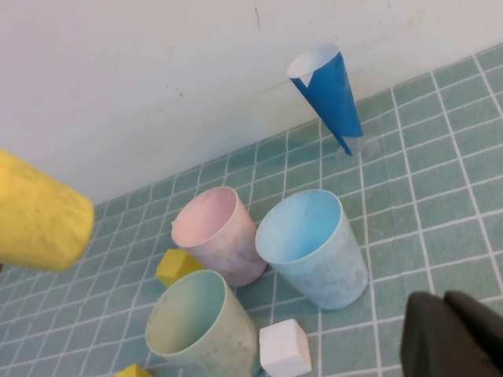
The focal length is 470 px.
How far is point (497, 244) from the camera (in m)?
0.368
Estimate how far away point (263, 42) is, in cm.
57.7
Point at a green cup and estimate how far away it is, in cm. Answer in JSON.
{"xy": [205, 349], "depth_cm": 36.7}
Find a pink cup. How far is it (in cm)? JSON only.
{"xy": [222, 247], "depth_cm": 45.7}
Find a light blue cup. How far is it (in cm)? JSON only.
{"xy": [304, 239], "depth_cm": 43.3}
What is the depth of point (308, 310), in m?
0.416
